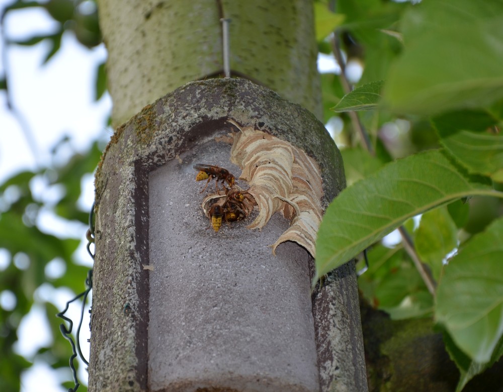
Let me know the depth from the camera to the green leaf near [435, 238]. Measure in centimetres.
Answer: 67.4
